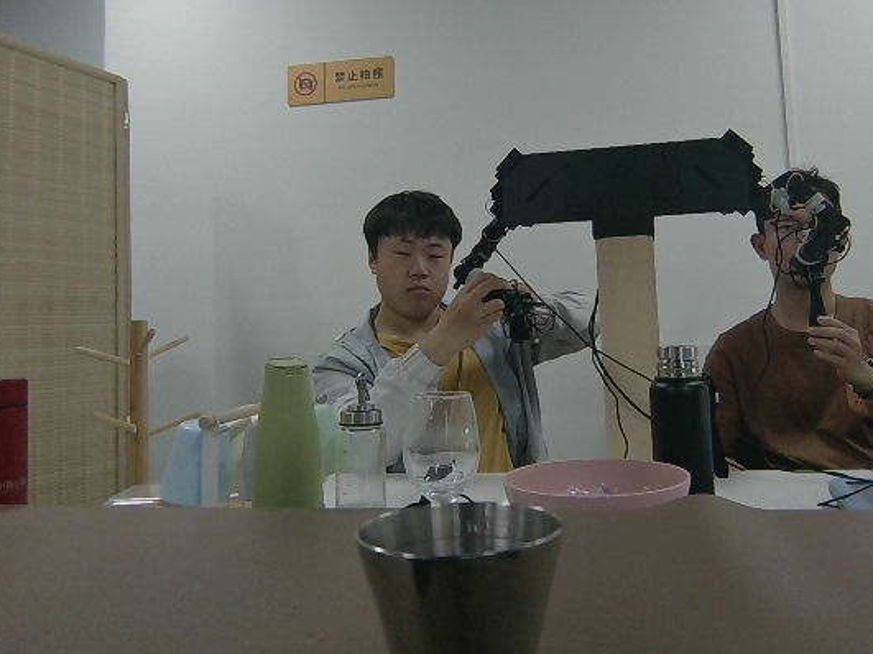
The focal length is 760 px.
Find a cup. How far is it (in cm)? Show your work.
Pixel: (461, 572)
Edge pixels: (369, 578), (551, 578)
Apparent span = 551 − 369 = 182 px
True span ≈ 4.0 cm
Distance = focal length × true span ÷ apparent span = 760 × 4.0 ÷ 182 = 16.7 cm
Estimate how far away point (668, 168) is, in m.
1.244
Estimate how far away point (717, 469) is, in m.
0.924
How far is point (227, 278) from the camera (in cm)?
275.7
